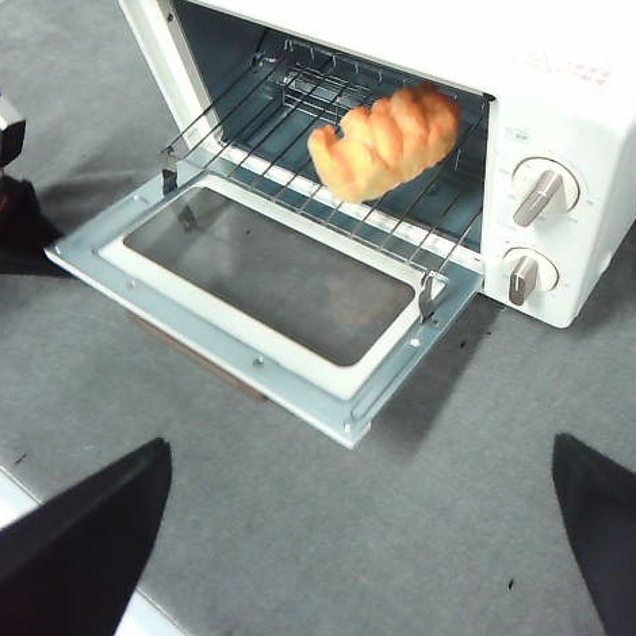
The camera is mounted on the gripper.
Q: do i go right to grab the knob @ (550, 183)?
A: yes
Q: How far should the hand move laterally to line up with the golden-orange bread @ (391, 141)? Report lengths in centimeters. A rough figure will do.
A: Roughly 2 centimeters right for the golden-orange bread @ (391, 141).
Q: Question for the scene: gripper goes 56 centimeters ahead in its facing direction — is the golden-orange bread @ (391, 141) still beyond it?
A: no
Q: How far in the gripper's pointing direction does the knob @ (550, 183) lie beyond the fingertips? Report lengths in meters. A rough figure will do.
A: I'd say 0.21 meters.
